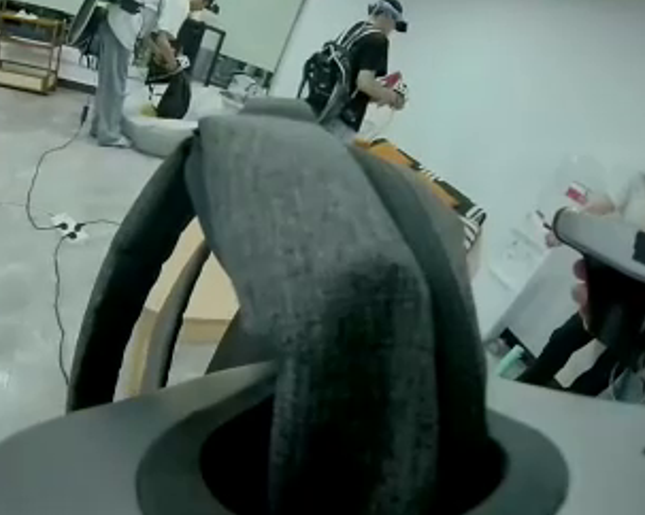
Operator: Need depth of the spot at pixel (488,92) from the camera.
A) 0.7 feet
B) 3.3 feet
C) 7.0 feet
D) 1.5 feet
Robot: C
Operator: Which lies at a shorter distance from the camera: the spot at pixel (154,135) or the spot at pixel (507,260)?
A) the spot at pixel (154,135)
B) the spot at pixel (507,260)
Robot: B
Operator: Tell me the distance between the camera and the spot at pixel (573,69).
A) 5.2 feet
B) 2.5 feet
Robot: A
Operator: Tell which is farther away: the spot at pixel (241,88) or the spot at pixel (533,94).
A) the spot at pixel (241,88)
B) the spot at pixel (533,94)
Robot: A
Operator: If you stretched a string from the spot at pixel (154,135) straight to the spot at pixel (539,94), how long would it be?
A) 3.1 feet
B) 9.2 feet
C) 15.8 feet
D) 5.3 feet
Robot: B
